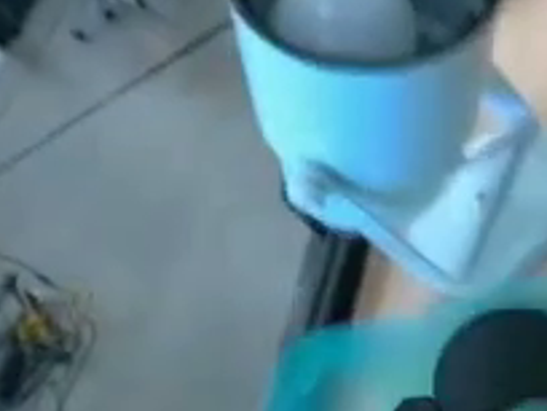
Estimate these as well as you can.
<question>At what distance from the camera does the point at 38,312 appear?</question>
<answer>Roughly 318.5 cm.</answer>
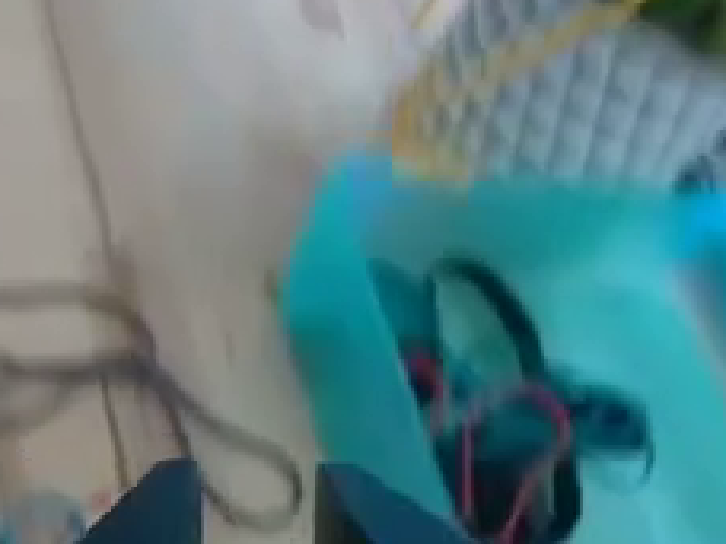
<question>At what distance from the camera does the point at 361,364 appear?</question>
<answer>Roughly 37.2 cm.</answer>
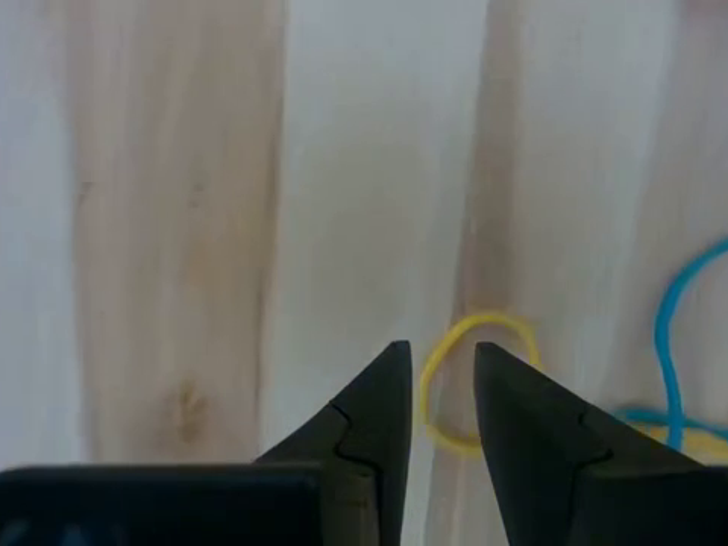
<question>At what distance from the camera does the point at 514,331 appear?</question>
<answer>Roughly 12.5 cm.</answer>
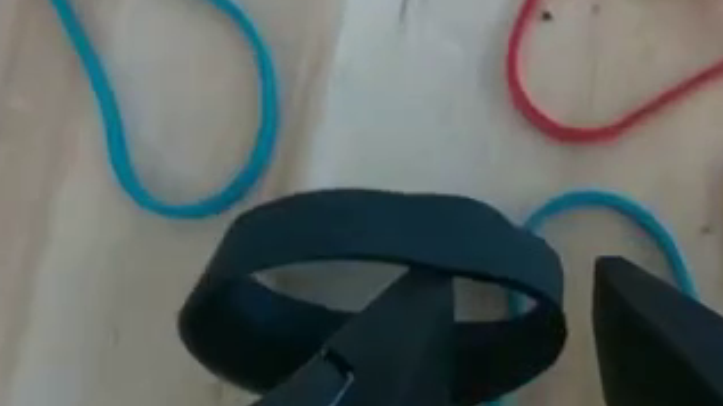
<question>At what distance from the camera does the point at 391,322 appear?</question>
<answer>Roughly 8.3 cm.</answer>
